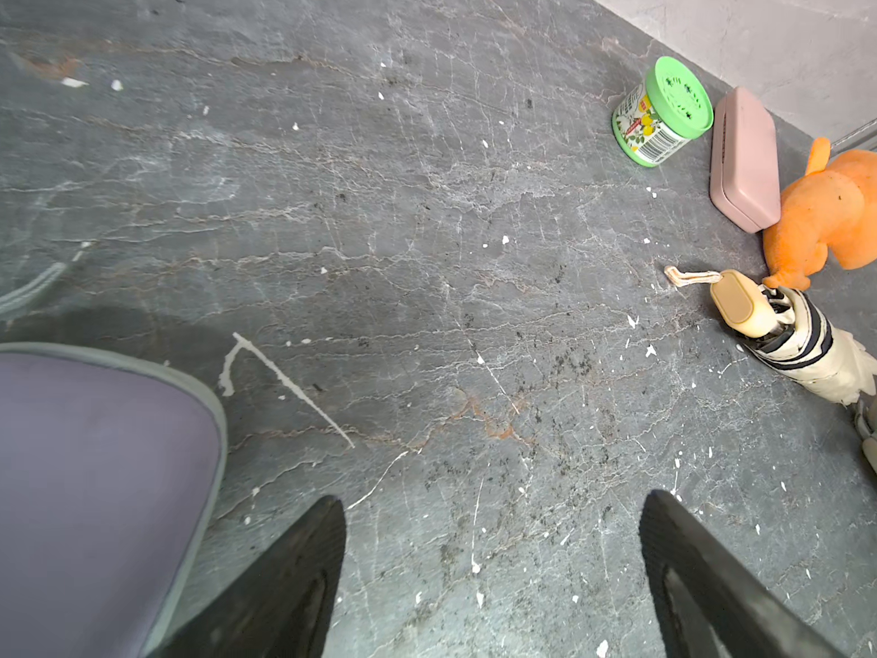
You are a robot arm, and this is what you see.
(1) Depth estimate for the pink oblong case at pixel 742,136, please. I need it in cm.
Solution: Looks like 39.0 cm.
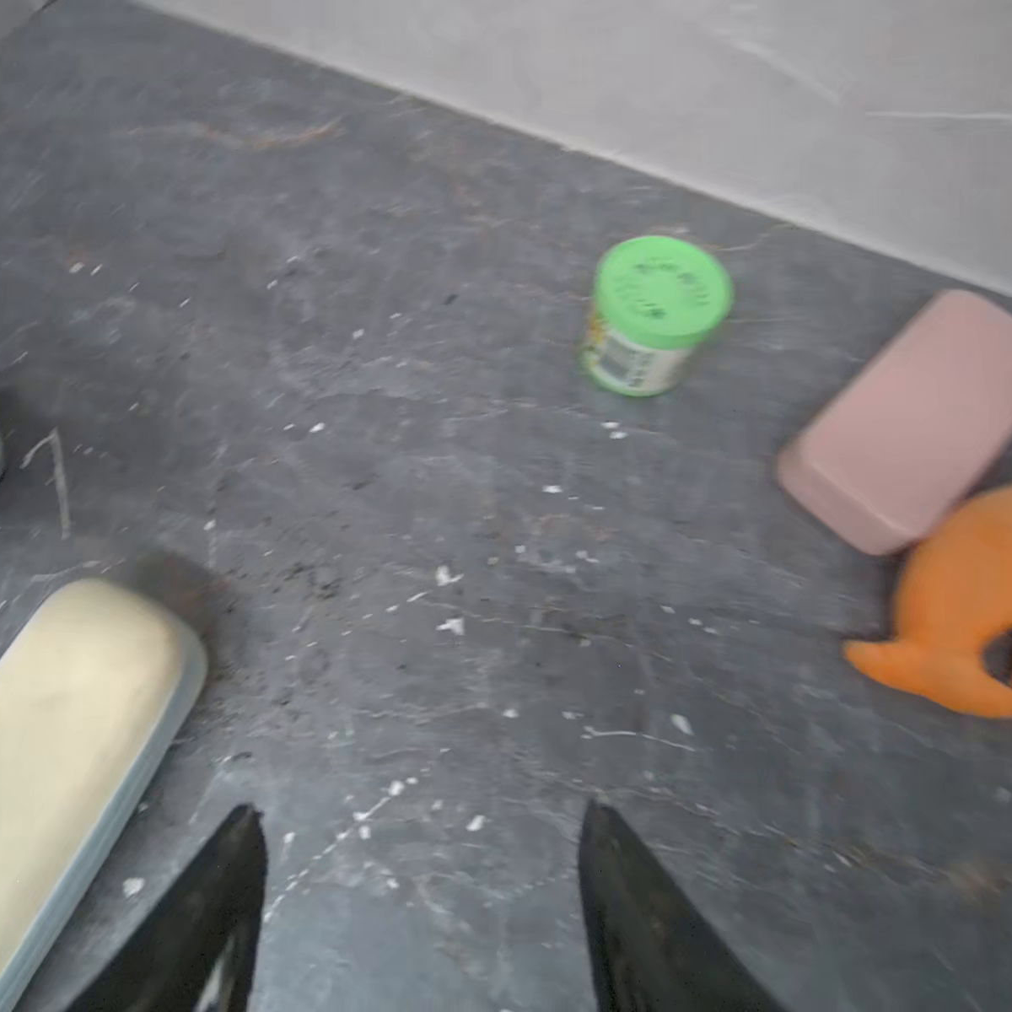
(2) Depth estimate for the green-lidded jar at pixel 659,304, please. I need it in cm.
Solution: Looks like 29.6 cm.
